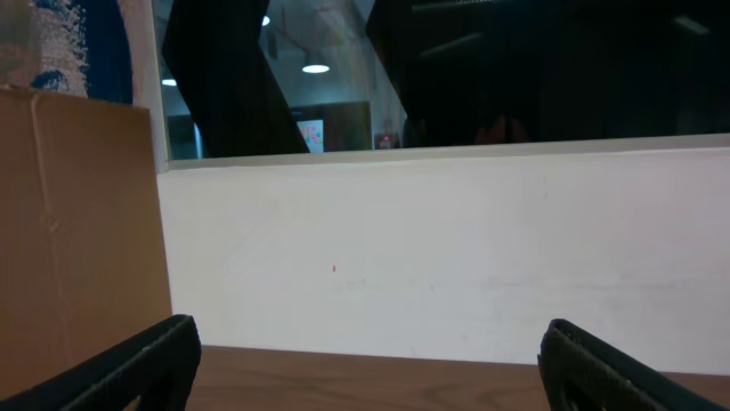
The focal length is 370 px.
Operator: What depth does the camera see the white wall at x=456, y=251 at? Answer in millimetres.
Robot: 632 millimetres.
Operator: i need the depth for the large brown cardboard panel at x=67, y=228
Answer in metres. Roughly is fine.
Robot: 0.53 metres.
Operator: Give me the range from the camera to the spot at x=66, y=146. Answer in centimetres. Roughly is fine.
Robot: 53 centimetres.
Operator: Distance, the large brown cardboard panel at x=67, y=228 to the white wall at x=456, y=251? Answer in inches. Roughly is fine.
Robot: 24 inches.
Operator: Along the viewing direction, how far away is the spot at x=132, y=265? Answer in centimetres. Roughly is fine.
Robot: 66 centimetres.
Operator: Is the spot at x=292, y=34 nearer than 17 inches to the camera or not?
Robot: Nope.
